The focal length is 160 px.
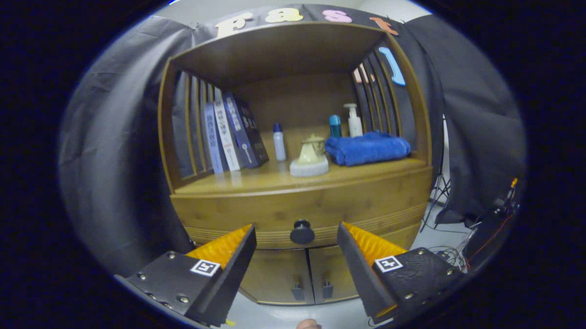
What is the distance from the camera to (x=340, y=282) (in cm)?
29.0

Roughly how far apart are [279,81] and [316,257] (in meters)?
0.671

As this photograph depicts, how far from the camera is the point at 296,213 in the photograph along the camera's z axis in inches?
9.76

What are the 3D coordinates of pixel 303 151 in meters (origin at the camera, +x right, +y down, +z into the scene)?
(0.019, -0.029, 0.302)

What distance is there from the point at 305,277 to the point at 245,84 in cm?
77.1

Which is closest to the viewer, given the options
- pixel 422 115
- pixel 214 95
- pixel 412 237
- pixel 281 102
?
pixel 422 115

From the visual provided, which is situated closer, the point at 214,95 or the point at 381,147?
the point at 381,147

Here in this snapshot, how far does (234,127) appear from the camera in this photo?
0.430m

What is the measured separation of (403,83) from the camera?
58.8 cm

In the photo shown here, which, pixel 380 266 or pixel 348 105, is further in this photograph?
pixel 348 105

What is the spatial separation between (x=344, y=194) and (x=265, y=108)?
0.492 metres

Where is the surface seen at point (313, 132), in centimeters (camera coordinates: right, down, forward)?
(7.8, -14.1, 58.9)

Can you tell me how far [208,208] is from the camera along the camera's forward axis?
25.2 centimetres

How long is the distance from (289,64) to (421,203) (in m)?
0.593

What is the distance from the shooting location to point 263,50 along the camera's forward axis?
331 mm

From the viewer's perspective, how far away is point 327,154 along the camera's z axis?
48.4 centimetres

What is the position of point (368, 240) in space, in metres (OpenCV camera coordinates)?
(0.060, 0.070, 0.104)

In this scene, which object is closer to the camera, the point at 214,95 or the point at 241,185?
the point at 241,185

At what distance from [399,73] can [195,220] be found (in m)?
1.082

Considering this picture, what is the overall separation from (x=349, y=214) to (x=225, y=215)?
0.712 feet

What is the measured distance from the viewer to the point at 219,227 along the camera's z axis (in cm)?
25.9

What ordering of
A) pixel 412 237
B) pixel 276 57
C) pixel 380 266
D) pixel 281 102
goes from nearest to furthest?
pixel 380 266 < pixel 412 237 < pixel 276 57 < pixel 281 102

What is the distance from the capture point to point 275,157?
60.2cm
